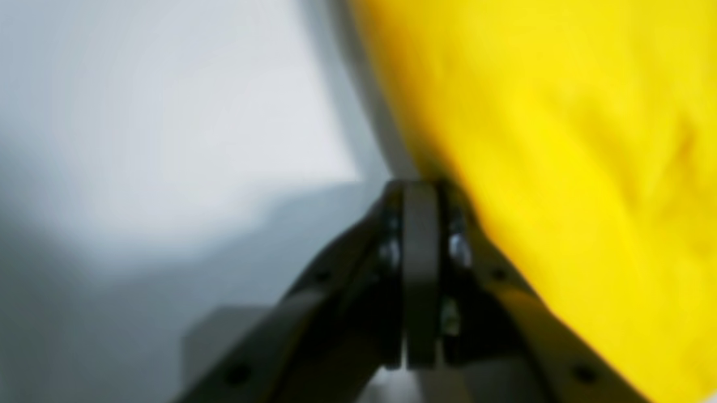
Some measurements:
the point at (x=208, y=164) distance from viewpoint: 12 centimeters
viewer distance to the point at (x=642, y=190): 11 centimeters
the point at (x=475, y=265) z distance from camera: 9 centimeters
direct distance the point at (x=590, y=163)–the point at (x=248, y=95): 9 centimeters
